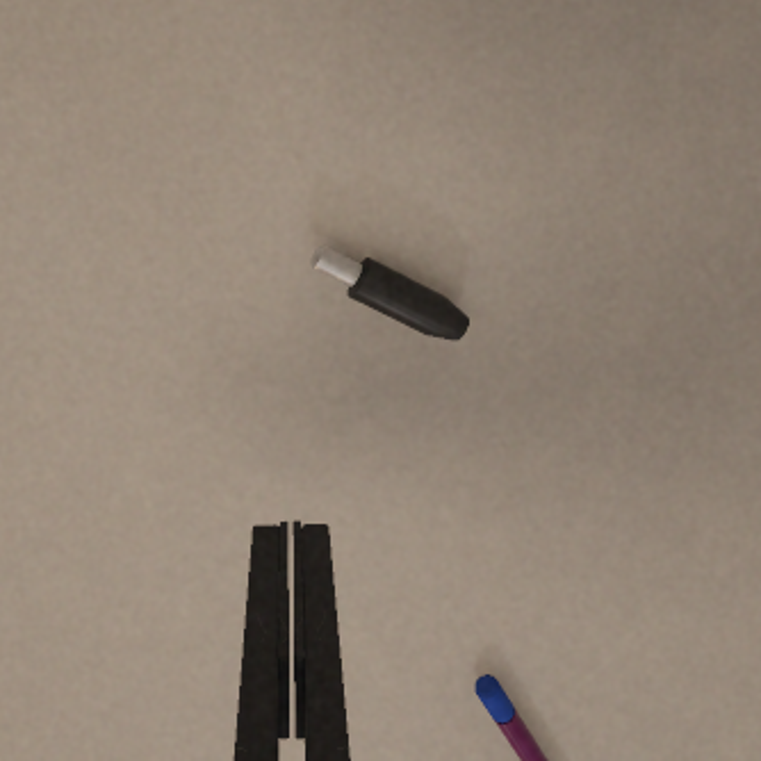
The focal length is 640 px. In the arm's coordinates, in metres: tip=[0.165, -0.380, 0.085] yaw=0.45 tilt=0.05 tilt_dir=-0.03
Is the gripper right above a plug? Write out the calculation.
Plug: at (393, 295)
Spot straight below the gripper: (278, 392)
Offset right in the image ≈ 0.025 m
Offset up in the image ≈ 0.028 m
Image right, in the arm's axes = (cos(yaw), sin(yaw)) = (cos(0.45), sin(0.45)) = (0.900, 0.435)
Image up, in the arm's axes = (-sin(yaw), cos(yaw)) = (-0.435, 0.900)
Move = offset right · image right + offset up · image up = 0.025 · (0.900, 0.435) + 0.028 · (-0.435, 0.900) = (0.010, 0.036) m
Target = tip + move = (0.165, -0.380) + (0.010, 0.036) = (0.175, -0.344) m
Length of the move = √(0.010² + 0.036²) = 0.037 m
Lined up (within 0.02 m)? 0.037 ≥ 0.02, so no
